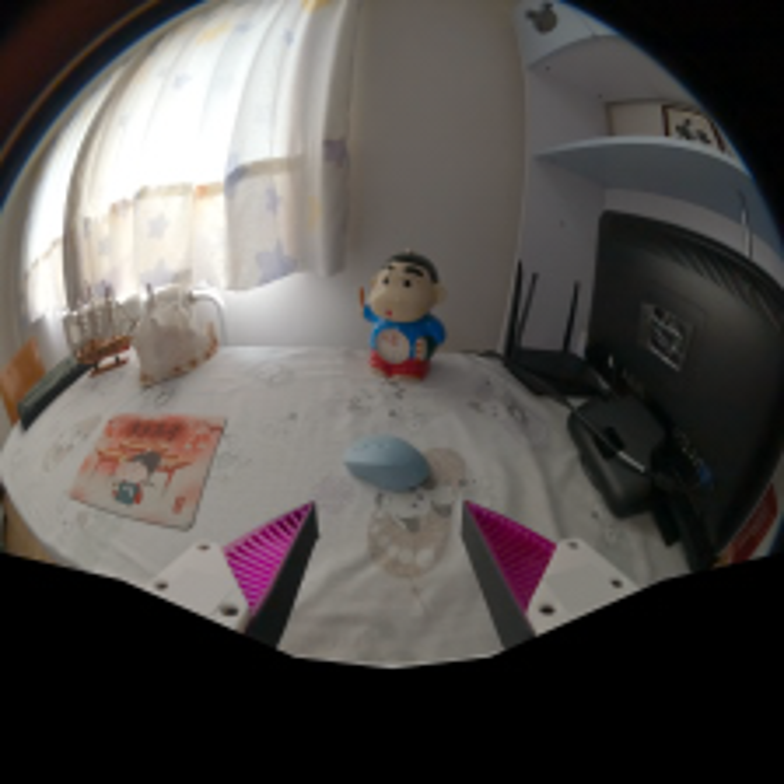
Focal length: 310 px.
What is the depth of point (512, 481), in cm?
35.9
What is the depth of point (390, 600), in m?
0.228
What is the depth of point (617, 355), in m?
0.408
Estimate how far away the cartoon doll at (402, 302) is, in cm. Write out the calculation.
Physical span ≈ 21.1 cm
Opposite edges: (402, 253), (402, 376)
Span in pixels = 376 - 253 = 123 px
Distance from the camera = focal length × physical span / span in pixels = 310 × 21.1 / 123 = 53.2 cm
